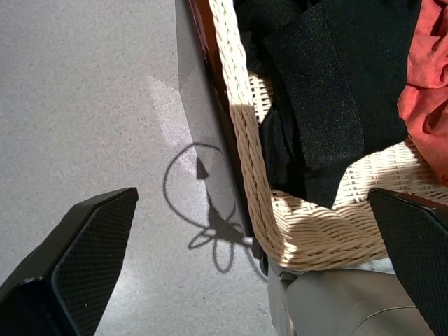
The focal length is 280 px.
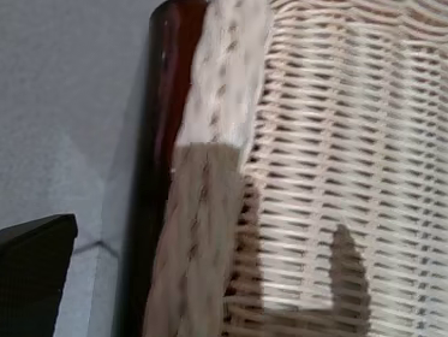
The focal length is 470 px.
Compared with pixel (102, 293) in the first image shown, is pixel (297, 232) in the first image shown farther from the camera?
yes
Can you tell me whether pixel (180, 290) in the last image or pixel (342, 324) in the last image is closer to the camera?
pixel (180, 290) in the last image
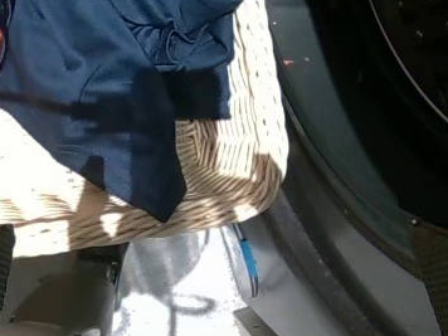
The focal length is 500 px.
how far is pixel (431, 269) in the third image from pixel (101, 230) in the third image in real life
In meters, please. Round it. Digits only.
0.18
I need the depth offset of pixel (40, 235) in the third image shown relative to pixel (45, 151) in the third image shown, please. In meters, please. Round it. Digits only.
-0.04
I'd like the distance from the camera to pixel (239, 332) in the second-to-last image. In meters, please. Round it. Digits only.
0.17
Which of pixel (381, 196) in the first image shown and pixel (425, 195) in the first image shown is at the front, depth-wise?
pixel (381, 196) in the first image shown
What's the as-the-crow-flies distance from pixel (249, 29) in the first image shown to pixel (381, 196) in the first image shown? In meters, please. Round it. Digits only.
0.22
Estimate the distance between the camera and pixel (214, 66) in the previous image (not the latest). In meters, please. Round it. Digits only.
0.15
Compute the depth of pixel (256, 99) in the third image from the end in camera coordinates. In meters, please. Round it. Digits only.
0.27
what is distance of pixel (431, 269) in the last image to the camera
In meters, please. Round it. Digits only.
0.11
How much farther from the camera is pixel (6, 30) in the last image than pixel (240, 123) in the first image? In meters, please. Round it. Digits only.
0.04
